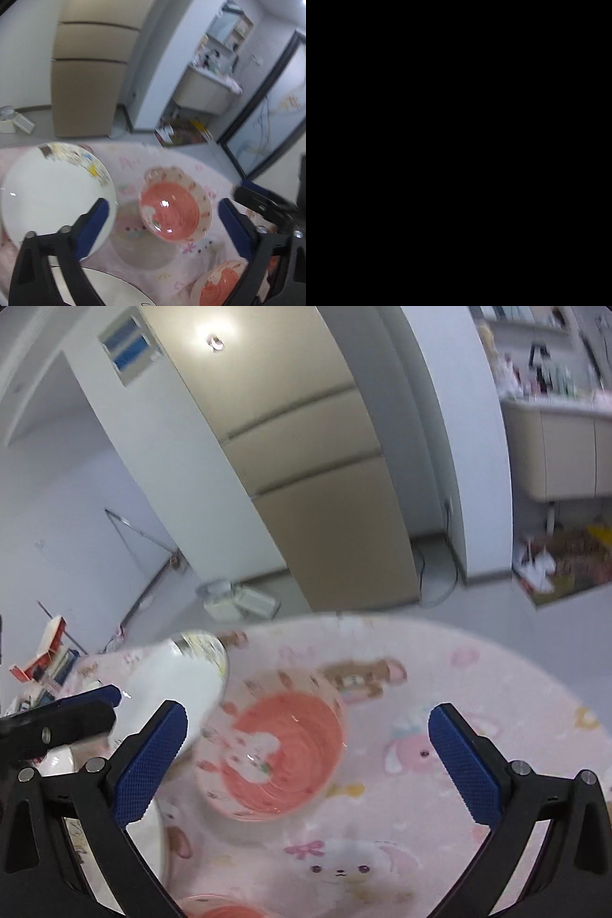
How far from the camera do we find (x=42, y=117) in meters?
1.180

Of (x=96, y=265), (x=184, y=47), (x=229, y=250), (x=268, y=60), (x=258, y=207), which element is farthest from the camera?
(x=268, y=60)

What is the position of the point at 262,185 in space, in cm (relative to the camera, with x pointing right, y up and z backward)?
(38.1, -11.2, -39.1)

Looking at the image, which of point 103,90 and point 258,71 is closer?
point 103,90

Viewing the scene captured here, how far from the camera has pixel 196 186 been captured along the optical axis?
0.809 feet

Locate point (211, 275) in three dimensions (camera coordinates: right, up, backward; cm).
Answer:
(8.8, -19.4, -15.4)

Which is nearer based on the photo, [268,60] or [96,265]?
[96,265]

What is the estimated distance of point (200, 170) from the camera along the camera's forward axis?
1.218 ft

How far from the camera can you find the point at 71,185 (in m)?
0.227

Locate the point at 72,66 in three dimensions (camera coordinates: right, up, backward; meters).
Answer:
(-0.514, 0.544, -0.685)

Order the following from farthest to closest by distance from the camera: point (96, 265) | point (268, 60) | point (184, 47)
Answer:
point (268, 60) → point (184, 47) → point (96, 265)

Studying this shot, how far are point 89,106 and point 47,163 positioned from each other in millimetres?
891

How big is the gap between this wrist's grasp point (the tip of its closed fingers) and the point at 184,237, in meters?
0.122

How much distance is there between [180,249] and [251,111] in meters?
1.890

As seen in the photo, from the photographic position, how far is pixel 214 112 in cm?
163.8

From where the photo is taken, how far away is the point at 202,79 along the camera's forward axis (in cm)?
116.6

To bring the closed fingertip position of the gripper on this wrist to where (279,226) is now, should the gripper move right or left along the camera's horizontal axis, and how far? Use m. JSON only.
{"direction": "right", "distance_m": 0.112}

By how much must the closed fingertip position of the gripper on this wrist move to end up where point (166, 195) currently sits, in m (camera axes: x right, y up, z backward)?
(0.015, -0.036, -0.122)

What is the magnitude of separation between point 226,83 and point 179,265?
1.638 meters

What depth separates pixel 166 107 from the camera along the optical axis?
186.7cm

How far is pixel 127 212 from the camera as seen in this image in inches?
9.24

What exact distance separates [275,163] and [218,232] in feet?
1.018

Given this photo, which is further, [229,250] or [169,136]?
[169,136]

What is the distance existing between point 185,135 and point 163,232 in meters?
1.671

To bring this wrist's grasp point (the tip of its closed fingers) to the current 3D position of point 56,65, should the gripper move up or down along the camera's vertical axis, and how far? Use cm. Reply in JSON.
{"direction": "up", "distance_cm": 58.6}

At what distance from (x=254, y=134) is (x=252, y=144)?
5.45 inches

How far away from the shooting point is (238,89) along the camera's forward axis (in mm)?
1354
